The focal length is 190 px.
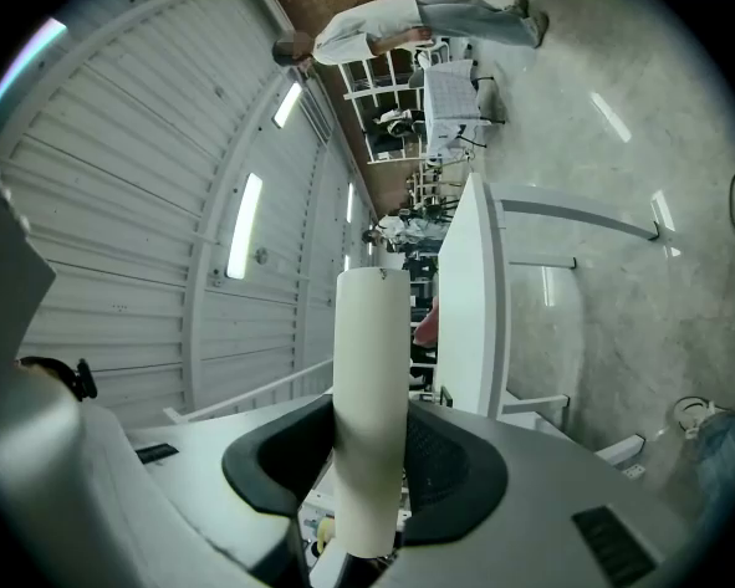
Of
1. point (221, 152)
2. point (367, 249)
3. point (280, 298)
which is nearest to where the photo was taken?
point (221, 152)

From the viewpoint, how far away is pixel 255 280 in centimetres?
223.6

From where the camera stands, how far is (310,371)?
1.641 metres

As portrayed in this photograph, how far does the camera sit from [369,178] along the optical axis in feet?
14.872

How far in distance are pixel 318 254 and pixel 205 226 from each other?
8.280 ft

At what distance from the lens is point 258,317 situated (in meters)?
2.279

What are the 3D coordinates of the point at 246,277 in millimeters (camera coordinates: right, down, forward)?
(-1497, -210, 2098)

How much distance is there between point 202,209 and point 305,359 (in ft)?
8.652

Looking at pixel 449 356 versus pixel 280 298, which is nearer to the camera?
pixel 449 356

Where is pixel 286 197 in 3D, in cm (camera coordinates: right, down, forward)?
(-132.3, -160.3, 276.9)

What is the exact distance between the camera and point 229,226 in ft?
5.911

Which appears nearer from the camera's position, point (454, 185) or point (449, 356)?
point (449, 356)

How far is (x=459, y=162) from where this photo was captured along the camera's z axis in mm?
2493

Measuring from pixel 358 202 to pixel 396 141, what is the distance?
70.30 inches

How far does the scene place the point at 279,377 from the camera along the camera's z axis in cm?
260.8

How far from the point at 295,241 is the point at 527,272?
3207 mm

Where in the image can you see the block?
(371, 393)

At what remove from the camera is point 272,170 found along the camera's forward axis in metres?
2.388
